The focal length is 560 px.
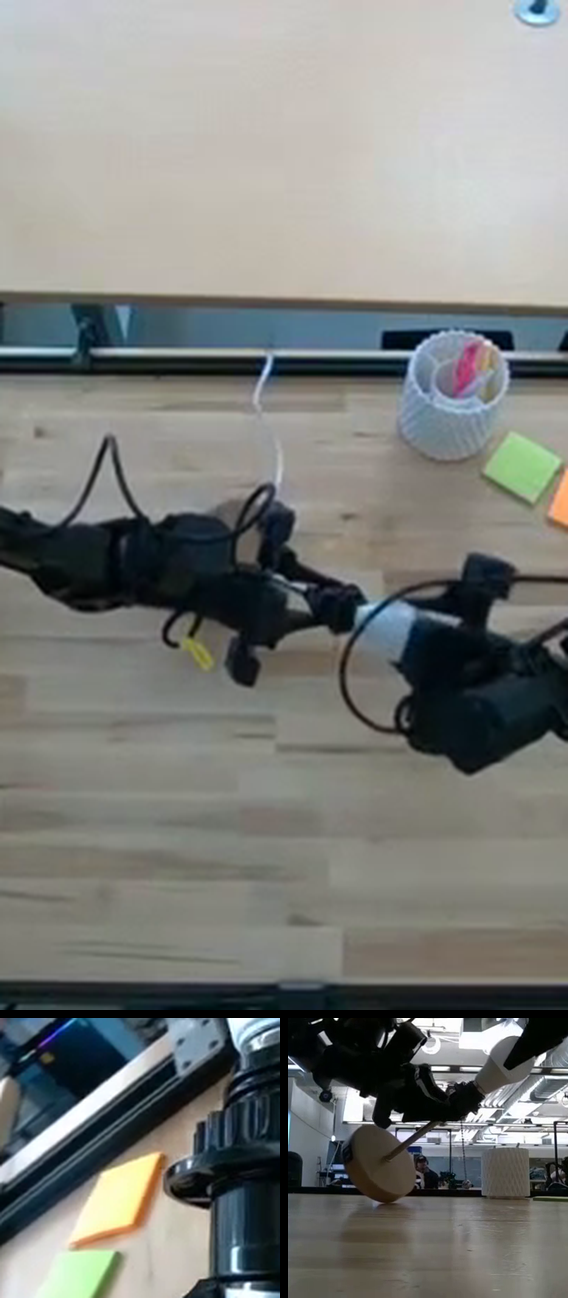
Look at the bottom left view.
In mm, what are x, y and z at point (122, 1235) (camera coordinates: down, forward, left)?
(61, 452, 12)

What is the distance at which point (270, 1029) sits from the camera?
3.75 inches

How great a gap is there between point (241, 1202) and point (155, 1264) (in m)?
0.314

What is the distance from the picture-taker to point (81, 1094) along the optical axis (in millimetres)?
2500

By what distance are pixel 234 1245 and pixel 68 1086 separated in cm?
244.8

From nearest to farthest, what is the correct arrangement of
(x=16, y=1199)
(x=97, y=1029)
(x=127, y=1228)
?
(x=127, y=1228)
(x=16, y=1199)
(x=97, y=1029)

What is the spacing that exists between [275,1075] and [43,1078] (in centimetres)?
247.2

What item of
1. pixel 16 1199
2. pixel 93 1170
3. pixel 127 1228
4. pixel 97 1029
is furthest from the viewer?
pixel 97 1029

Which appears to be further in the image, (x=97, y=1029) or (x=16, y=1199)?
(x=97, y=1029)

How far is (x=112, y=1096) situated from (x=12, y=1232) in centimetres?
17.5

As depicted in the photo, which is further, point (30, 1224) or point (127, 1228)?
point (30, 1224)

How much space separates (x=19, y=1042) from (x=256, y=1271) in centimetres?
241.9

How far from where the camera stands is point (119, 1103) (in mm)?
579

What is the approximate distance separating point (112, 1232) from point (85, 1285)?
0.157 ft

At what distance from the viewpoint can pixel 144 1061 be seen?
64.4 centimetres

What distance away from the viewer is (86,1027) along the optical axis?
2226 millimetres

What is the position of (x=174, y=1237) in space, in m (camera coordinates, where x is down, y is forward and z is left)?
(0.056, 0.400, -0.025)

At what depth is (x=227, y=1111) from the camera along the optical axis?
0.090 metres

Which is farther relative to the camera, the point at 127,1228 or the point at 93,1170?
the point at 93,1170

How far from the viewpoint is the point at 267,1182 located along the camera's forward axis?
8.4cm

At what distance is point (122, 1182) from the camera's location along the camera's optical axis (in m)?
0.495

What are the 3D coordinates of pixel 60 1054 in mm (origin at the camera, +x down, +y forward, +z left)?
(-402, 2377, 293)

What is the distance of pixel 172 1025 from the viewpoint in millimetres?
597
